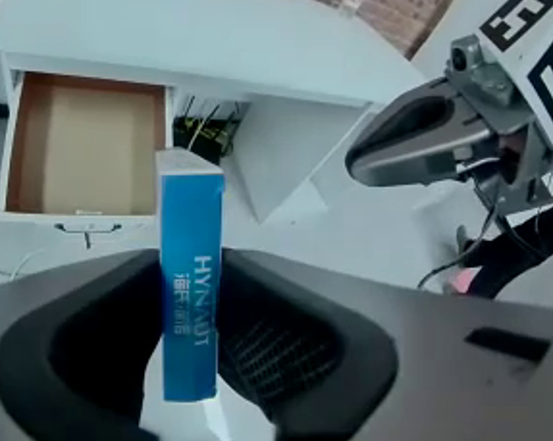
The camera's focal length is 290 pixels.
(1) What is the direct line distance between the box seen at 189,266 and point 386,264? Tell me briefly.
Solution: roughly 169 cm
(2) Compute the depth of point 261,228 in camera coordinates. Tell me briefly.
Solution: Depth: 136 cm.
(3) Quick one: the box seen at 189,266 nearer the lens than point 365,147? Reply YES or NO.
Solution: YES
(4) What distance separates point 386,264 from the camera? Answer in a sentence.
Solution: The camera is 167 cm from point 386,264.
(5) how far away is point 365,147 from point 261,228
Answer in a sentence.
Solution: The distance is about 113 cm.
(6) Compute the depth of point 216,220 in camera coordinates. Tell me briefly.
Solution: 12 cm from the camera.
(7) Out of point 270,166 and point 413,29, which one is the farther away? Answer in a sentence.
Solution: Point 413,29 is further away.
